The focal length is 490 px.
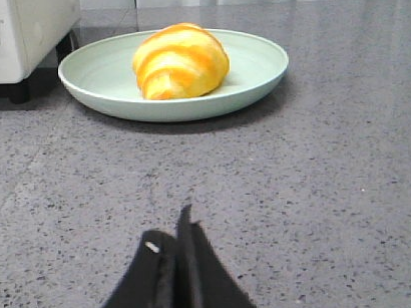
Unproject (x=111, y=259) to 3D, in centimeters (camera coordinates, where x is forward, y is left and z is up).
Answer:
(24.2, 4.6, -5.2)

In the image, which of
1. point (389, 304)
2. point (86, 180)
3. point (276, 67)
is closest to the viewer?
point (389, 304)

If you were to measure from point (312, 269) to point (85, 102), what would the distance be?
213mm

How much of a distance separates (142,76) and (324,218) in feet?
0.65

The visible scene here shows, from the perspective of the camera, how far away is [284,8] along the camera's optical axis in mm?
699

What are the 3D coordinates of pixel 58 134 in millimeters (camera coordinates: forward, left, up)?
(361, 110, 14)

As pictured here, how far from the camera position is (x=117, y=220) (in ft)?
0.89

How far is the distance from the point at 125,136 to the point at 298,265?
0.17 m

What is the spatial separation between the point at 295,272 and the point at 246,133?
142 millimetres

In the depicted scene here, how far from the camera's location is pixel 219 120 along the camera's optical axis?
1.247 ft

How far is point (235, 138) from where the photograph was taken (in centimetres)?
35.3

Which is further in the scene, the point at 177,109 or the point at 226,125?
the point at 226,125

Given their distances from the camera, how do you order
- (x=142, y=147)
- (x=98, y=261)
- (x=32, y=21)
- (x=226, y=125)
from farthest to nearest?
1. (x=32, y=21)
2. (x=226, y=125)
3. (x=142, y=147)
4. (x=98, y=261)

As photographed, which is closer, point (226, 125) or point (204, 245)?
point (204, 245)

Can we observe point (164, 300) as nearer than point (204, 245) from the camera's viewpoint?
Yes

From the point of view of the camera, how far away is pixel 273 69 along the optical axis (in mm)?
432

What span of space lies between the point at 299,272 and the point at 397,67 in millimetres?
303

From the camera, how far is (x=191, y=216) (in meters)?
0.27

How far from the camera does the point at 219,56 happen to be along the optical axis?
0.41 m

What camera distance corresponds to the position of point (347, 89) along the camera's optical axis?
1.401 ft

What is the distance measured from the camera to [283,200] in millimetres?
285

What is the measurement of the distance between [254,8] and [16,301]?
58.0cm

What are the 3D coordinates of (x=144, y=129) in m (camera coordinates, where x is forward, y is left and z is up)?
(0.369, 0.046, 0.019)
